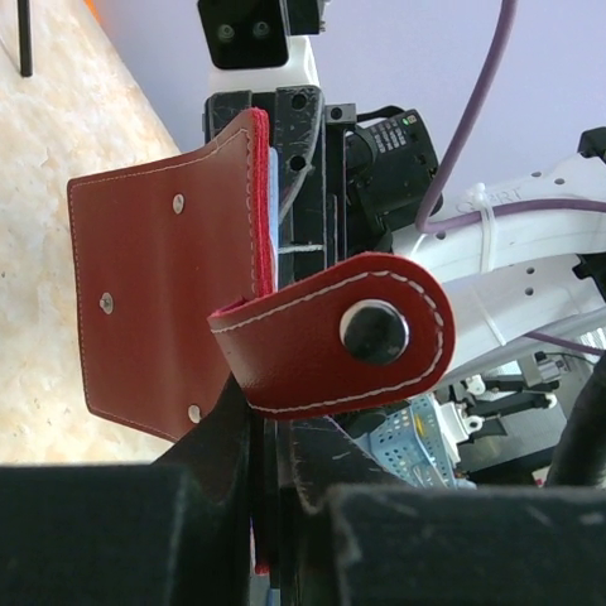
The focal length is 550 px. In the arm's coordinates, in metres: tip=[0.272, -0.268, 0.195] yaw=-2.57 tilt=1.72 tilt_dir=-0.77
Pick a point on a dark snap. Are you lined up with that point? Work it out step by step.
Dark snap: pixel (355, 338)
Where the gripper would land if lowered straight down: (164, 424)
Gap right in the image ≈ -0.032 m (measured parallel to the ground, though from here the point appears right of the landing spot)
Gap up in the image ≈ -0.044 m (measured parallel to the ground, though from here the point appears above the landing spot)
Image right, in the arm's axes = (cos(yaw), sin(yaw)) = (cos(-2.57), sin(-2.57)) = (-0.841, -0.541)
Image up, in the arm's axes = (-sin(yaw), cos(yaw)) = (0.541, -0.841)
Move = gap right × image right + gap up × image up = -0.032 × (-0.841, -0.541) + (-0.044) × (0.541, -0.841) = (0.003, 0.054) m
New position = tip + move = (0.272, -0.268) + (0.003, 0.054) = (0.275, -0.214) m
Distance to move = √(0.003² + 0.054²) = 0.054 m
Lined up (within 0.02 m)? 0.054 ≥ 0.02, so no
